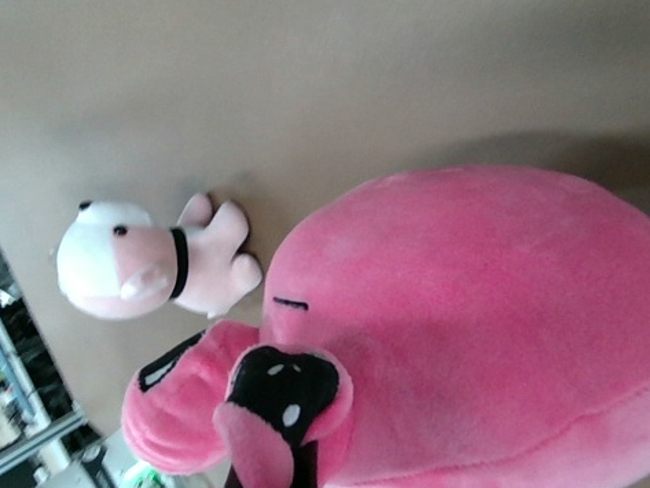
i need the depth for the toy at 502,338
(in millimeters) 175
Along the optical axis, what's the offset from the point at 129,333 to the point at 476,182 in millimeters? -731
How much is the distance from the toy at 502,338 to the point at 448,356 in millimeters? 20
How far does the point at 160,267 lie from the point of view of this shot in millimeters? 475
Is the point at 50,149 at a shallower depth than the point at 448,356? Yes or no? no
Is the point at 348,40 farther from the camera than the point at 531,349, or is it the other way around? point at 348,40
